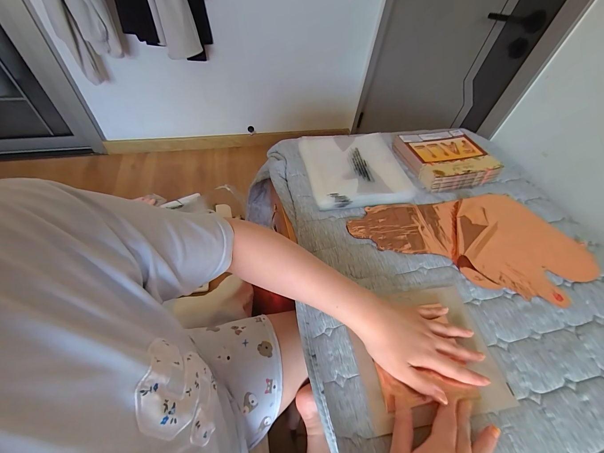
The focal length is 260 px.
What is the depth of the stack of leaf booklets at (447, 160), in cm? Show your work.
Edge pixels: (393, 141), (502, 167)
True span ≈ 27.5 cm
Span in the image = √((502 - 393)² + (167 - 141)²) = 112 px
Depth = focal length × true span / span in the image = 260 × 27.5 / 112 = 63.8 cm
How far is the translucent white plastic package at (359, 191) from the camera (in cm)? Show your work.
Edge pixels: (312, 191), (412, 183)
True span ≈ 23.0 cm
Span in the image = √((412 - 312)² + (191 - 183)²) = 100 px
Depth = focal length × true span / span in the image = 260 × 23.0 / 100 = 59.8 cm
